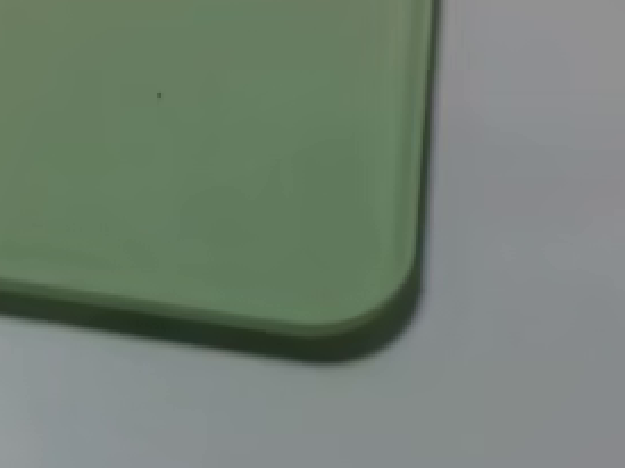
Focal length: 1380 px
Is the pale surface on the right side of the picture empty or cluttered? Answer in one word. Empty
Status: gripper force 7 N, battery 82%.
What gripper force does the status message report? 7 N
Tell me the distance between the spot at pixel (x=1, y=278) and the spot at pixel (x=105, y=237). (Unit: inches) Tell me briefly. Around 1.4 inches.
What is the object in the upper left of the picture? It is a flat green object with a rounded corner, possibly a tray or a board.
The spot at pixel (x=598, y=46) and the tray near (x=37, y=32): distance? (Unit: inches) Tell me briefly. ~7.5 inches
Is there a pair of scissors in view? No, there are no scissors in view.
